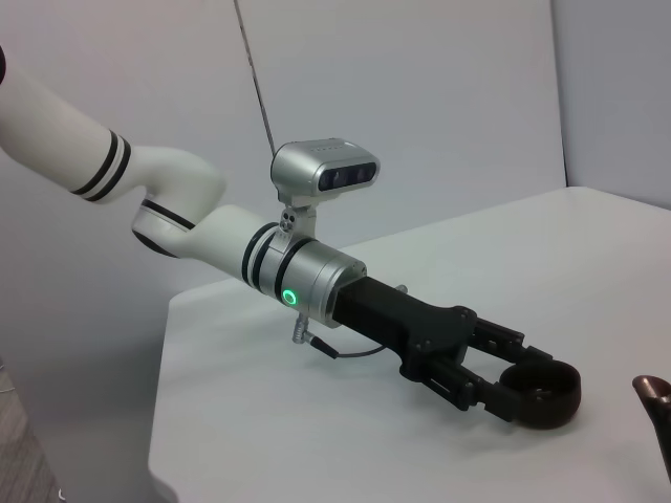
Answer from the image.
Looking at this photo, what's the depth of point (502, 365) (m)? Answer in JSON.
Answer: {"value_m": 0.508}
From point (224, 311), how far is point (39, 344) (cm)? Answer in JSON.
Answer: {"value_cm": 25.7}
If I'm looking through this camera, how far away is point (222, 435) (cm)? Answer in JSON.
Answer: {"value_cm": 49.2}
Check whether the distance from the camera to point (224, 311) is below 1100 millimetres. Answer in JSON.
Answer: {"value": true}
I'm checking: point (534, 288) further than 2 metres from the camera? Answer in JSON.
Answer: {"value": false}
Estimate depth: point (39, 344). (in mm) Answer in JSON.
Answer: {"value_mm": 806}
